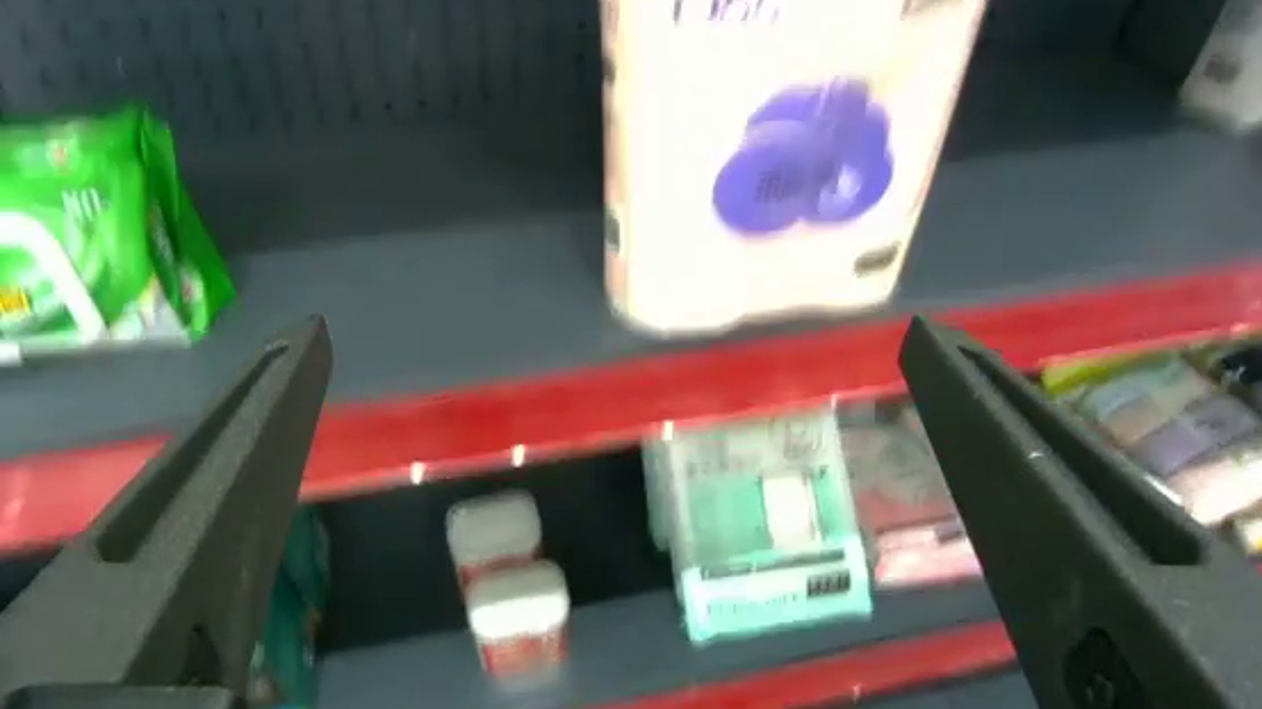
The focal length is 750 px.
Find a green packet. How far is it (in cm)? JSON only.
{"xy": [26, 247], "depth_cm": 32.3}
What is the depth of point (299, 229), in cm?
45.4
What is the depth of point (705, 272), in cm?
34.3
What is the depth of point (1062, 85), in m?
0.564
